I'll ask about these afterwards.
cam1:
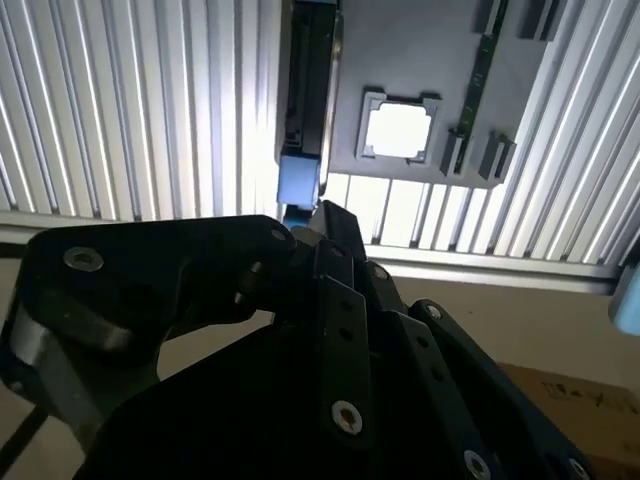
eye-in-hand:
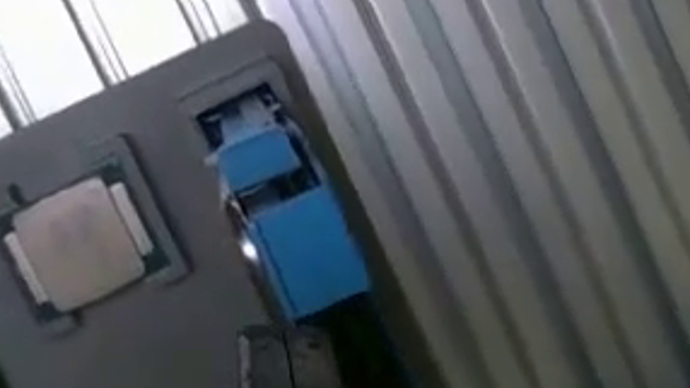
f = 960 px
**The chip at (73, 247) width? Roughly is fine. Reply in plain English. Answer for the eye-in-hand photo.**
Measured across, the chip at (73, 247) comes to 4cm.

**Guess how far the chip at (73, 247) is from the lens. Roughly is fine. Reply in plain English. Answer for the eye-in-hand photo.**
The distance between the lens and the chip at (73, 247) is 35cm.

